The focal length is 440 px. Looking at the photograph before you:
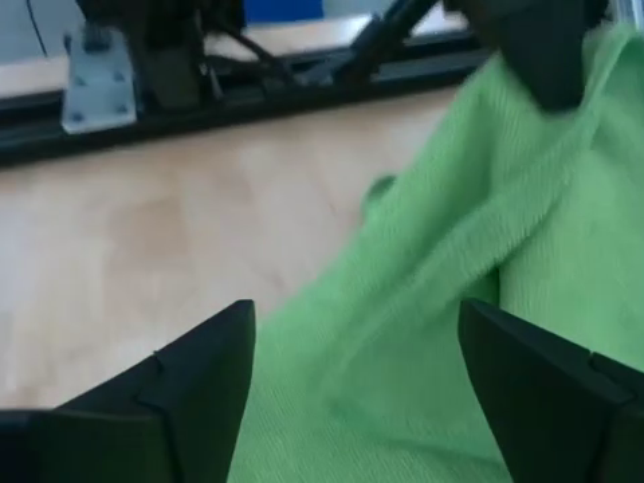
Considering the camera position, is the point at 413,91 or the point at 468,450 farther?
the point at 413,91

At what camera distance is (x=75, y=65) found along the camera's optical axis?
0.369m

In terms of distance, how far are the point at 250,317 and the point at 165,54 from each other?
27.0cm

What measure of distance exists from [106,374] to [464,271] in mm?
171

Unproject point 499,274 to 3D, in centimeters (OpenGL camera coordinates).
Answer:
(6.6, -1.2, -16.0)

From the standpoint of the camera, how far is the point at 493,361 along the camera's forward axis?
0.089 meters

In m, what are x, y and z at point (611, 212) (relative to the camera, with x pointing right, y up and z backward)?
(0.096, 0.010, -0.144)

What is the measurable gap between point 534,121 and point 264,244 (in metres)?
0.164

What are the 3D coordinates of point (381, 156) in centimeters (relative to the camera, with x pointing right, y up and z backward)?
(4.4, 6.3, -32.4)

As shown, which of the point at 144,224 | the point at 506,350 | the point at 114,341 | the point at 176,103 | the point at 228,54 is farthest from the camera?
the point at 228,54

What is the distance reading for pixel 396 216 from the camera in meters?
0.166

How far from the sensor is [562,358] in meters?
0.072

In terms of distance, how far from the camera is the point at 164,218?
0.278 m

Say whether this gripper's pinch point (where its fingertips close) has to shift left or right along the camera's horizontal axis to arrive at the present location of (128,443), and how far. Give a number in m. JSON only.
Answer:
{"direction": "left", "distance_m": 0.032}

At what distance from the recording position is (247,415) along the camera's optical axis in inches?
7.12

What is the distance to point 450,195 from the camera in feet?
0.527

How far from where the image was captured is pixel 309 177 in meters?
0.306

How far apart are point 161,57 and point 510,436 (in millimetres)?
316

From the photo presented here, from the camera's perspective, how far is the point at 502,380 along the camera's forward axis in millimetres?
86

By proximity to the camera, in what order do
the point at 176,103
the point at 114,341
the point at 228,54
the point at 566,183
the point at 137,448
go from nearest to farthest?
1. the point at 137,448
2. the point at 566,183
3. the point at 114,341
4. the point at 176,103
5. the point at 228,54

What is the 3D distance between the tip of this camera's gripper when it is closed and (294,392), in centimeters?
9.3

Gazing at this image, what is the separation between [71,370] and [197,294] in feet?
0.229

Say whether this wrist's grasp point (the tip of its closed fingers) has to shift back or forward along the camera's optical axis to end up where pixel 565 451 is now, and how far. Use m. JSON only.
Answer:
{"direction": "back", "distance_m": 0.041}

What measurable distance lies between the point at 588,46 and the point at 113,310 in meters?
0.239

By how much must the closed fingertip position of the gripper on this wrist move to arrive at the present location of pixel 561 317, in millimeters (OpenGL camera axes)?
(70, -5, -34)

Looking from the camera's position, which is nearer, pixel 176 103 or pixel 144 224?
pixel 144 224
